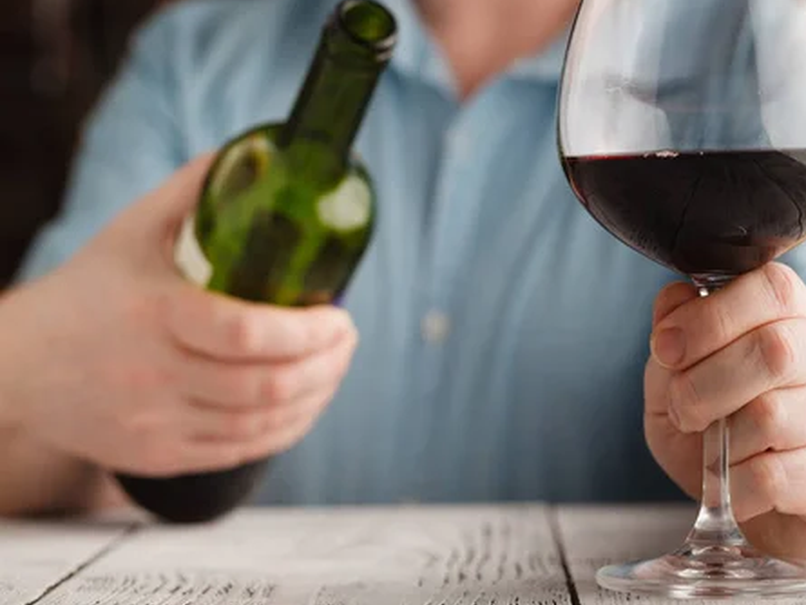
1. Width across the glass stem at pixel (x=714, y=479), please.
8 mm.
2. Along its longest axis, how long is the glass stem at pixel (x=714, y=479)?
94 mm.
3. Between the glass stem at pixel (x=714, y=479) and the green glass bottle at pixel (x=285, y=220), which is nearer the lens?
The glass stem.
